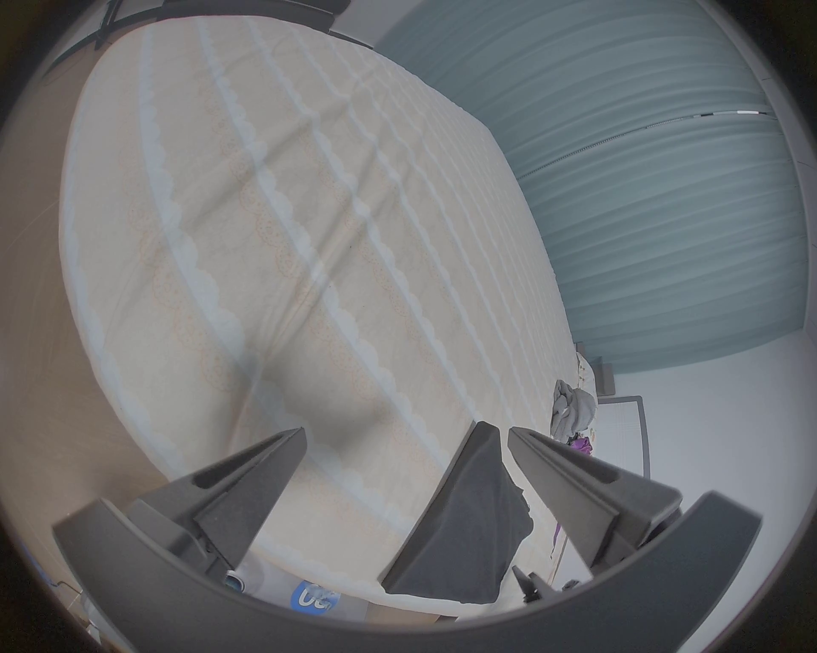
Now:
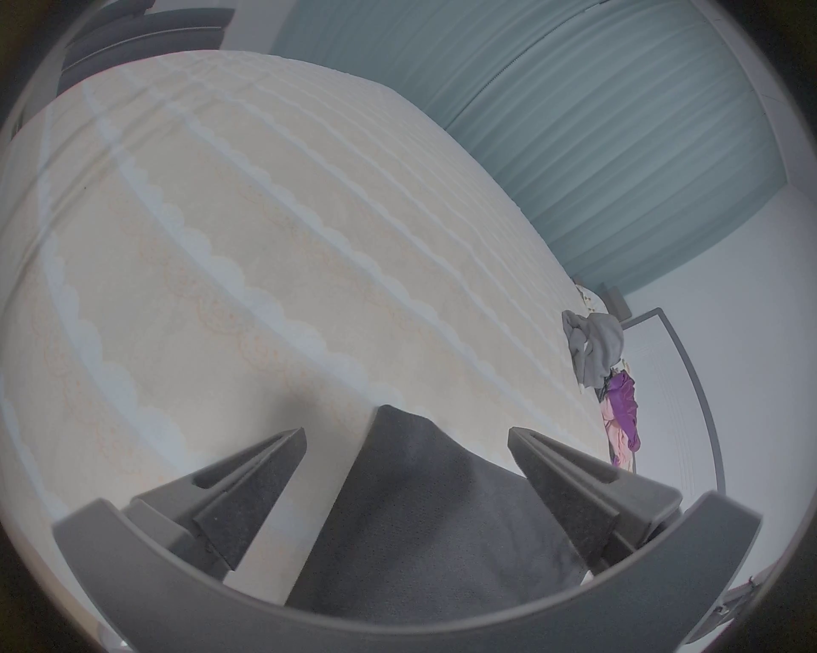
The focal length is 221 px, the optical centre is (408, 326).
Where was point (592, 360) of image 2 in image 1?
[565, 422]
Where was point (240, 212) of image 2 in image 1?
[442, 310]
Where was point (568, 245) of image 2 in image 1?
[583, 316]
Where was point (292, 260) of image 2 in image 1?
[460, 346]
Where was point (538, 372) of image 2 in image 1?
[530, 420]
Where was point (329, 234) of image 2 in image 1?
[471, 329]
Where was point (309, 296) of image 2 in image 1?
[464, 367]
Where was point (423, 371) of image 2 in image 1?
[489, 409]
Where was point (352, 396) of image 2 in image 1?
[470, 416]
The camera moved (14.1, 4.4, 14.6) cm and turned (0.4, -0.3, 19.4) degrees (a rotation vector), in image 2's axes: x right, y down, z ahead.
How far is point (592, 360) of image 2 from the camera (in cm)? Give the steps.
Match in image 1: (565, 422)
Lens distortion: too large to triangulate
Estimated depth ≈ 36.8 cm
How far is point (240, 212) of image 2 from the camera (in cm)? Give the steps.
Match in image 1: (442, 310)
Lens distortion: too large to triangulate
Estimated depth ≈ 11.1 cm
